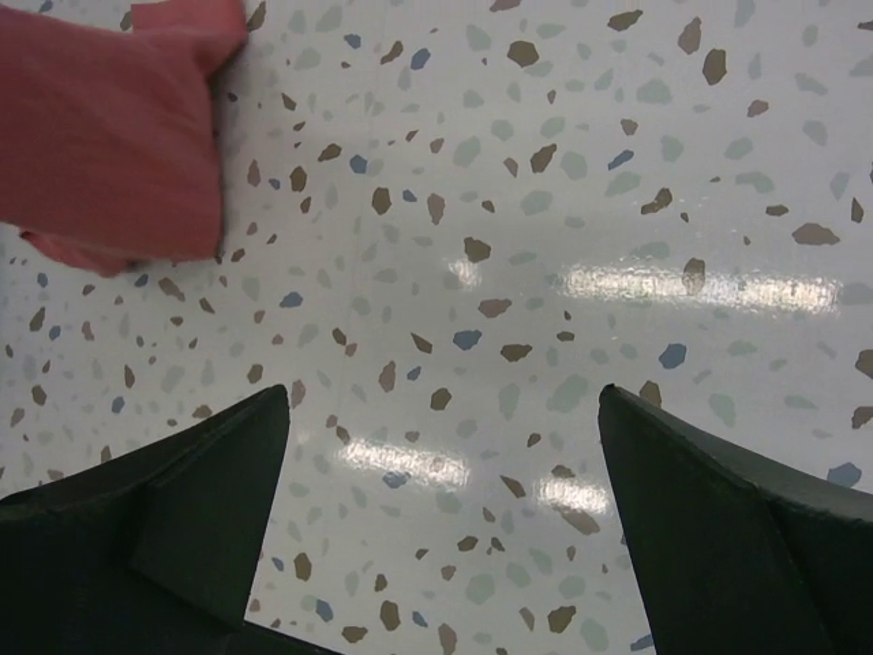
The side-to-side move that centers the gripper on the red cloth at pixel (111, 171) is 213 millimetres to the left.
